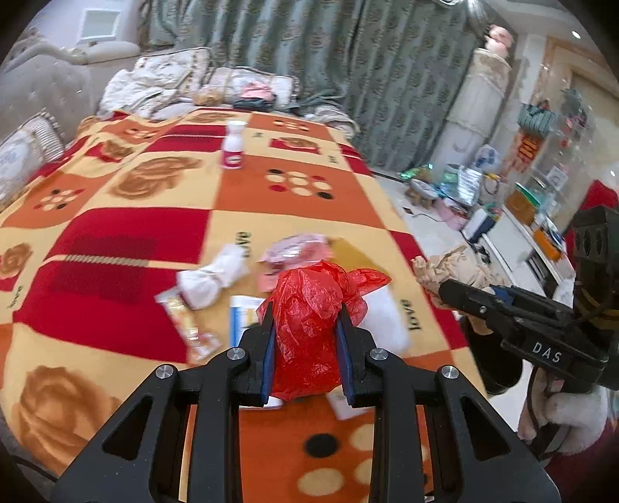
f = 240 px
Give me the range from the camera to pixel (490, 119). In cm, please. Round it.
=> 154 cm
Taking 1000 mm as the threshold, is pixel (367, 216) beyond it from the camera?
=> No
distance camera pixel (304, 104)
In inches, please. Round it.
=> 59 in
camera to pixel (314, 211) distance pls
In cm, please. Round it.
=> 45 cm
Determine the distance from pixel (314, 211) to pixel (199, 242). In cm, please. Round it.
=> 22 cm
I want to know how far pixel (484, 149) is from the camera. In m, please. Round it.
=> 1.62 m
